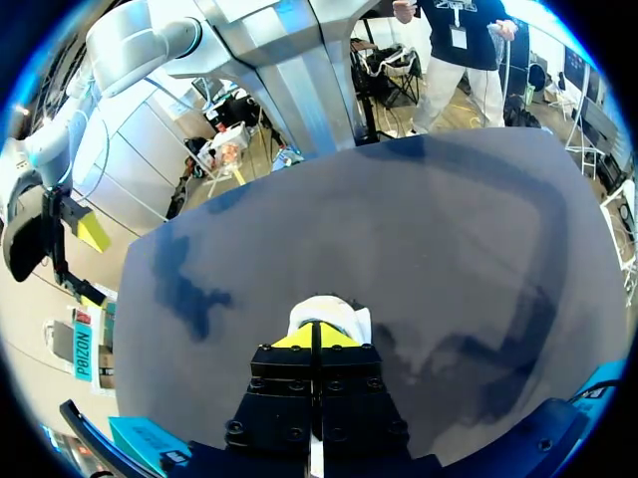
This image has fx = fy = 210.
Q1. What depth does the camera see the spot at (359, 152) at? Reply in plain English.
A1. The spot at (359, 152) has a depth from the camera of 16.6 inches.

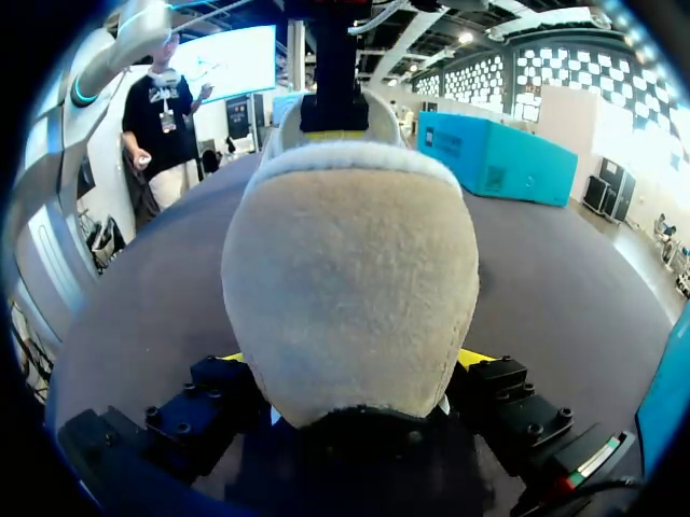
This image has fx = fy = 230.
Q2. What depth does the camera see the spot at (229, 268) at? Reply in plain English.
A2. The spot at (229, 268) has a depth from the camera of 2.1 inches.

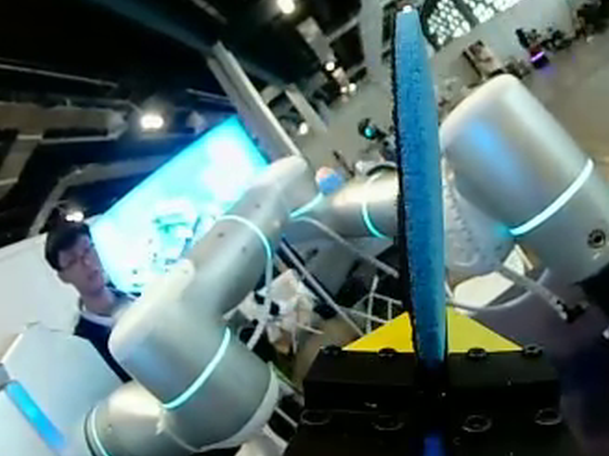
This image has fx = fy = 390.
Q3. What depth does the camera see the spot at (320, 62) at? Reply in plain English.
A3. The spot at (320, 62) has a depth from the camera of 304.7 inches.

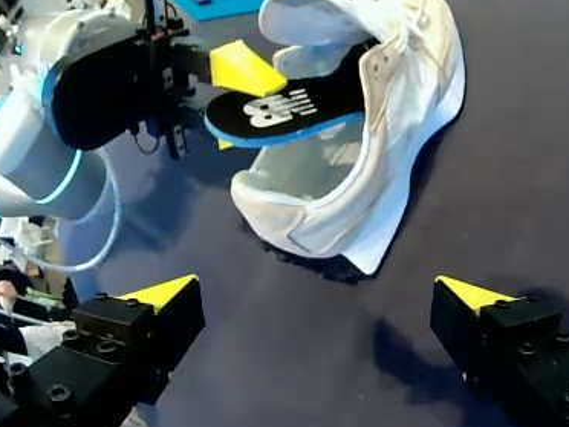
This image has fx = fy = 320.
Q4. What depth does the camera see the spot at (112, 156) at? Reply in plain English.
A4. The spot at (112, 156) has a depth from the camera of 24.8 inches.

